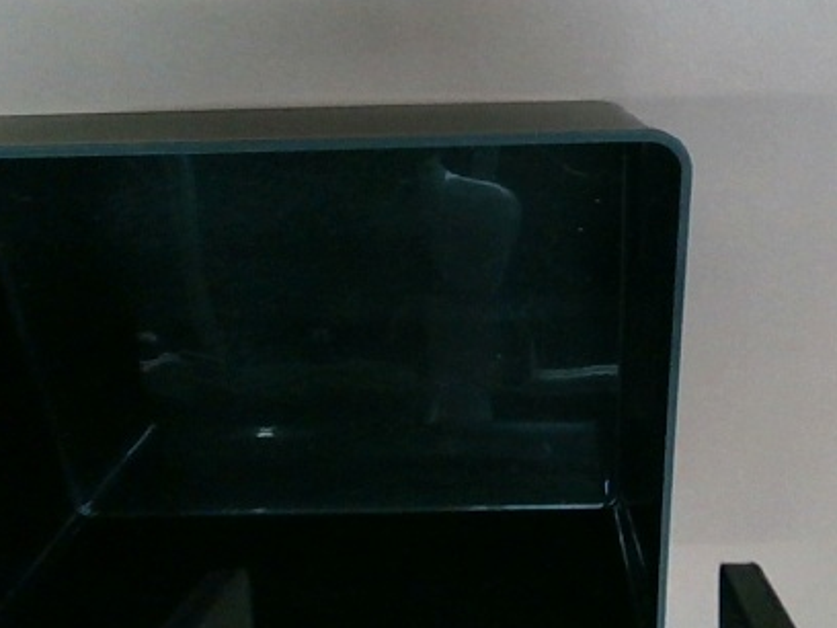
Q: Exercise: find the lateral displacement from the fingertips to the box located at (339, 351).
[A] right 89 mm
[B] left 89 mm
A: [B]
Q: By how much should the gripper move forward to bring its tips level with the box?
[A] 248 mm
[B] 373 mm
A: [A]
